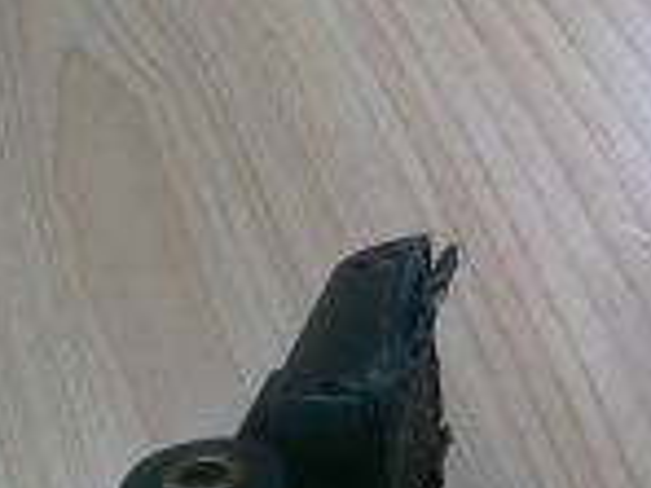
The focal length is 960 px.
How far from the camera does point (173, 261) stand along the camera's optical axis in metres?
0.18

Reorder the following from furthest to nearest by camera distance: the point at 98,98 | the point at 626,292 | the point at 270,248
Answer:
1. the point at 98,98
2. the point at 270,248
3. the point at 626,292

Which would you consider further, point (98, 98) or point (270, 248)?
point (98, 98)

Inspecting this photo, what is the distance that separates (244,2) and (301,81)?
2.5 cm

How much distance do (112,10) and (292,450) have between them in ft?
0.53

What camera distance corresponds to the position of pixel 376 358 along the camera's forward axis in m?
0.08

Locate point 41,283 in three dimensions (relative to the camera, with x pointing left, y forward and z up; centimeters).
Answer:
(5.2, 19.7, -0.8)

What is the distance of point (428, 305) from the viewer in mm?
94

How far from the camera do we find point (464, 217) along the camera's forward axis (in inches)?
6.30

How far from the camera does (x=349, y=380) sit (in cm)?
7.5

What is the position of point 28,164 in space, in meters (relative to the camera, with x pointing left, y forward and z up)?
(0.058, 0.210, 0.016)

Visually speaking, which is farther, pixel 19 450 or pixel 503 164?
pixel 19 450

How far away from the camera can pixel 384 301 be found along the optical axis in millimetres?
89

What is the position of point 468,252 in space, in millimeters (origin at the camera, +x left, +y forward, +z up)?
(-24, 157, -1)

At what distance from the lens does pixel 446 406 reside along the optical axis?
15.0cm

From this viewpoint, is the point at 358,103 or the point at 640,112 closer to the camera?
the point at 640,112

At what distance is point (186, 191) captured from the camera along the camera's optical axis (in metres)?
0.19

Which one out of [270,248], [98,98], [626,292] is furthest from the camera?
[98,98]

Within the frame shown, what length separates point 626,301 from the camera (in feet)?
0.47

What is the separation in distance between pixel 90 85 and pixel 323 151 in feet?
0.19

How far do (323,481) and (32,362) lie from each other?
0.13 metres

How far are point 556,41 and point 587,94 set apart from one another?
0.49 inches

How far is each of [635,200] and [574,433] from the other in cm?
3.8
